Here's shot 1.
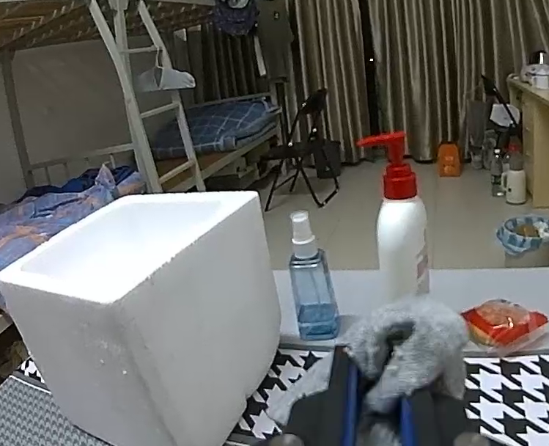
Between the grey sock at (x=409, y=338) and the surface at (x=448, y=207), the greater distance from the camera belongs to the surface at (x=448, y=207).
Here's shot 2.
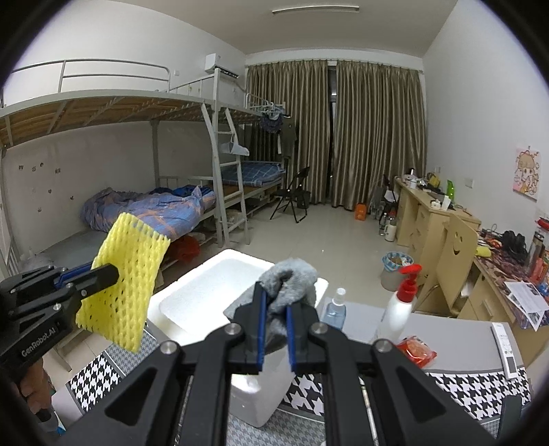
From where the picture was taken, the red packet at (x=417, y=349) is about 0.28 m away.
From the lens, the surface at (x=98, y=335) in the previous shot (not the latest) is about 0.26 m away.
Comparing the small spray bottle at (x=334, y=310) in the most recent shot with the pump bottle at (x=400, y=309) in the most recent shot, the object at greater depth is the small spray bottle.
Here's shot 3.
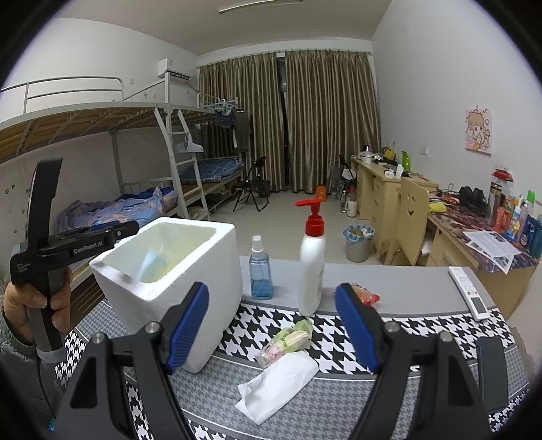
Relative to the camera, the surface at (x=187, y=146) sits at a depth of 1.87 m.
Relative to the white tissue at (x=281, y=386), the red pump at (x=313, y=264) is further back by 0.09 m.
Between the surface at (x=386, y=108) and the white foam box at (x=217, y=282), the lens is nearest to the white foam box at (x=217, y=282).
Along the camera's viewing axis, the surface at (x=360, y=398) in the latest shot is 0.19 m out.
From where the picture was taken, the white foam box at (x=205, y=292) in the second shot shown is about 0.29 m away.
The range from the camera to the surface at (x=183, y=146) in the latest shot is 1.88 m.
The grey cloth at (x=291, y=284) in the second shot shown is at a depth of 0.10 m.
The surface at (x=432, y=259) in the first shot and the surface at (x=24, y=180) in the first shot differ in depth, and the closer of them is the surface at (x=432, y=259) in the first shot.
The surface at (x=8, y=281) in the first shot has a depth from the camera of 0.31 m.
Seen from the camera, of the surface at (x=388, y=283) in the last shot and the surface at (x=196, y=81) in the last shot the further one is the surface at (x=196, y=81) in the last shot.
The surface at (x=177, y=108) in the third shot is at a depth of 1.72 m.
